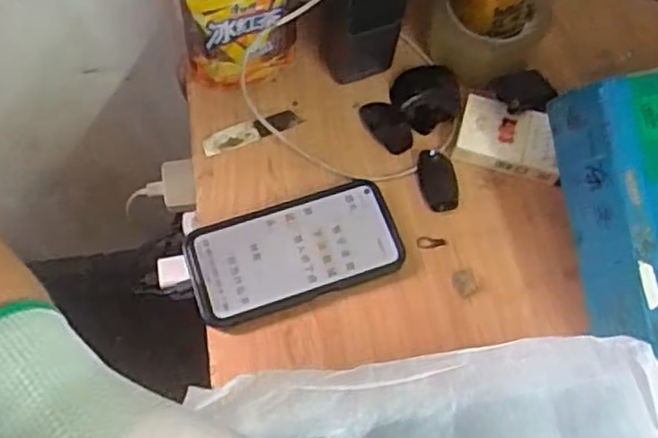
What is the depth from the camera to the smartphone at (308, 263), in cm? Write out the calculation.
Opposite edges: (191, 286), (393, 218)
True size parallel to the image plane ≈ 16.7 cm
Size in the image = sqrt((393 - 191)^2 + (286 - 218)^2) = 213 px
Focal length ≈ 710 px
Depth = focal length * true size / size in the image = 710 * 16.7 / 213 = 55.7 cm
